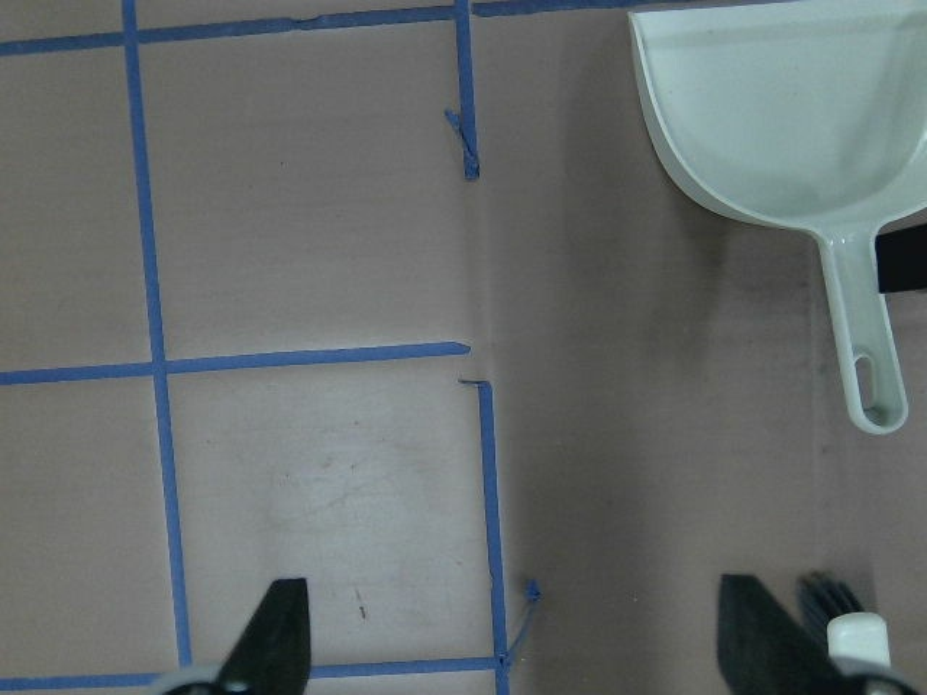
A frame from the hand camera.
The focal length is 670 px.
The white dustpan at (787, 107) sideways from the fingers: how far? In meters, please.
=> The left-right offset of the white dustpan at (787, 107) with respect to the end effector is 0.213 meters right.
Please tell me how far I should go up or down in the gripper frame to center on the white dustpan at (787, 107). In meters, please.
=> The TCP, moving up or down in the end effector's frame to center on the white dustpan at (787, 107), needs to go 0.193 meters up.
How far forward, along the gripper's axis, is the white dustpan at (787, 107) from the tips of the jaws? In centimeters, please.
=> Moving straight along its axis, the tool tip reaches the level of the white dustpan at (787, 107) after 34.4 centimeters.
